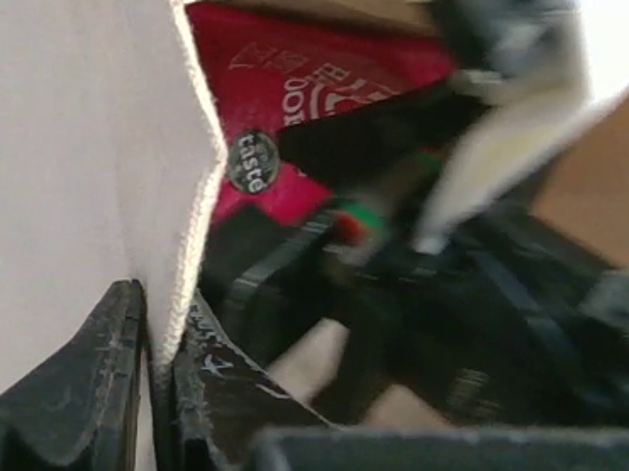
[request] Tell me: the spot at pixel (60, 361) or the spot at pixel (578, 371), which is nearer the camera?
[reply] spot at pixel (60, 361)
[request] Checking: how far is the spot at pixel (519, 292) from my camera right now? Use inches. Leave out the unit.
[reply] 6.8
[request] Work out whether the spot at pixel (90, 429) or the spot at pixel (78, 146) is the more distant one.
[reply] spot at pixel (78, 146)
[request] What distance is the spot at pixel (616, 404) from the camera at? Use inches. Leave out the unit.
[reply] 6.5
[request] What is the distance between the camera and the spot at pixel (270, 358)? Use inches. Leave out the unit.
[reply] 6.3
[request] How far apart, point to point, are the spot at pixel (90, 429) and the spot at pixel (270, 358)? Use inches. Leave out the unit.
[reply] 3.5
